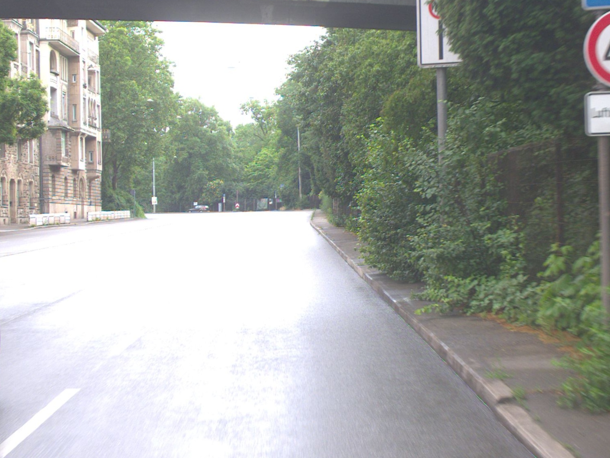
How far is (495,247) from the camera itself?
1632 cm

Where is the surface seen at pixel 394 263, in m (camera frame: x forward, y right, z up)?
(24.15, 1.54, -0.58)

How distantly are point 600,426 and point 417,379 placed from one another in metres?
2.95

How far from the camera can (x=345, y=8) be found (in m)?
22.0

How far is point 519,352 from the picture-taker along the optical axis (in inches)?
514

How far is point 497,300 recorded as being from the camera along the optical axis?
52.8 feet

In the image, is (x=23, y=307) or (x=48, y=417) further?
(x=23, y=307)

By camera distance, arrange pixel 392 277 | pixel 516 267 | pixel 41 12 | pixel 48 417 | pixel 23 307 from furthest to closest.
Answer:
pixel 392 277, pixel 41 12, pixel 23 307, pixel 516 267, pixel 48 417

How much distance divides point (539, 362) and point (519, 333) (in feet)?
8.09

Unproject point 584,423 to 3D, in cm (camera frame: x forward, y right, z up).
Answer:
(951, 190, -131)

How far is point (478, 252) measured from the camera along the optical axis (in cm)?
1726

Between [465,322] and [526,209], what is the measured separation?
1.51m

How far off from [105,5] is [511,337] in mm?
10424

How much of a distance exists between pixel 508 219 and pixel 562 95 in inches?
244

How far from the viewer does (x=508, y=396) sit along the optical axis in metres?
10.4

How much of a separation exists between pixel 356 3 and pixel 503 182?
17.4 feet

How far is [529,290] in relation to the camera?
15255 millimetres

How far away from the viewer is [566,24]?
11.4 m

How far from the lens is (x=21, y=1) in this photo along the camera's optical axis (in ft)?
71.4

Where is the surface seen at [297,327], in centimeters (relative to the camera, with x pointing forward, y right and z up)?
(1737, -9, -121)

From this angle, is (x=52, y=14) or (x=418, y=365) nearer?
(x=418, y=365)

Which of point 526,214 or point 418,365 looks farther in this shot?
point 526,214

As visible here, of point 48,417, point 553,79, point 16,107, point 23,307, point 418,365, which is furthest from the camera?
point 16,107
